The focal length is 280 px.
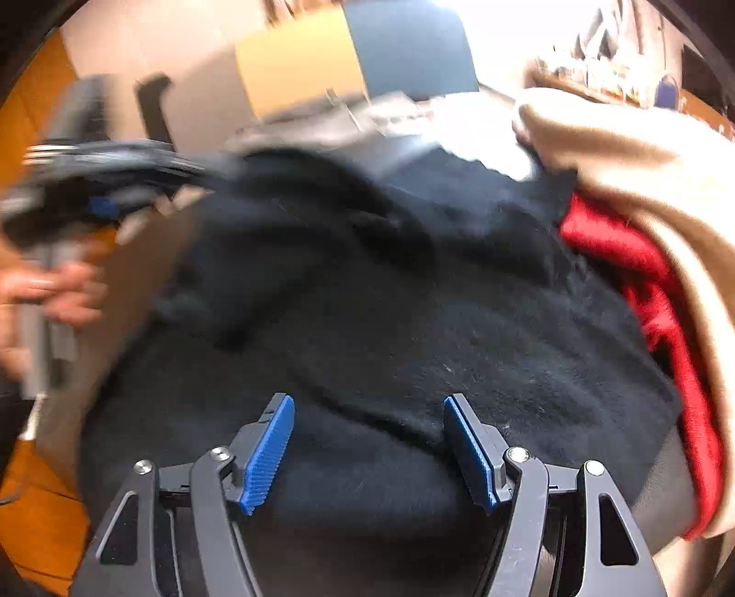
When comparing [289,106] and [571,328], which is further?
[289,106]

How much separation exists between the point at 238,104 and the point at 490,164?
2.976 feet

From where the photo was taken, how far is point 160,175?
0.481 ft

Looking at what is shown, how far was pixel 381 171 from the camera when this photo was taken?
12.48 inches

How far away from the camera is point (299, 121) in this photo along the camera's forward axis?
2.198 feet

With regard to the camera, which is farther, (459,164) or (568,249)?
(459,164)

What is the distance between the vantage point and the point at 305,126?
0.676m

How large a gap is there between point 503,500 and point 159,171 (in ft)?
0.865

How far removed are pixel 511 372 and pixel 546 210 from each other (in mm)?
174

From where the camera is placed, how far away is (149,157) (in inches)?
5.00

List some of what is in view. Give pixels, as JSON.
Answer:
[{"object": "beige garment", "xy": [634, 152]}, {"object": "red garment", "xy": [643, 285]}]

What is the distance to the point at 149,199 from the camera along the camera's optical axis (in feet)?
0.557

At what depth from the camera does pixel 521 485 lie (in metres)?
0.064

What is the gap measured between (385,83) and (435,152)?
1.988 feet

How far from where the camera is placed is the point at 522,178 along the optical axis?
253mm

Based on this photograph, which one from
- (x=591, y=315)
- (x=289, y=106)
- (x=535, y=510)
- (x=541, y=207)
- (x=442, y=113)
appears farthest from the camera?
(x=289, y=106)

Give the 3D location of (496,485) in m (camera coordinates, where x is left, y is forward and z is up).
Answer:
(-0.040, 0.069, -0.050)

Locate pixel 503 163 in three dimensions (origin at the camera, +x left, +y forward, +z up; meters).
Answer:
(-0.172, 0.282, 0.199)
